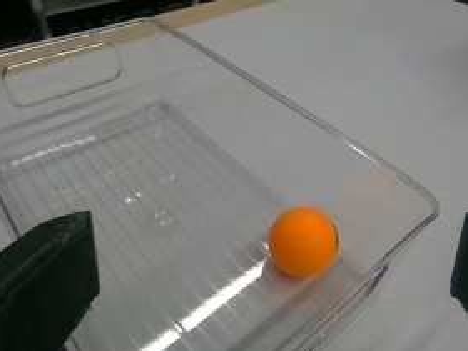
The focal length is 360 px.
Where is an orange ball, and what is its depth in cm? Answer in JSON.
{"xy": [303, 231], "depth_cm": 20.0}
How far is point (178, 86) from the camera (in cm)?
37.2
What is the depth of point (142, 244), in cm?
23.8
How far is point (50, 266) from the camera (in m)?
0.07
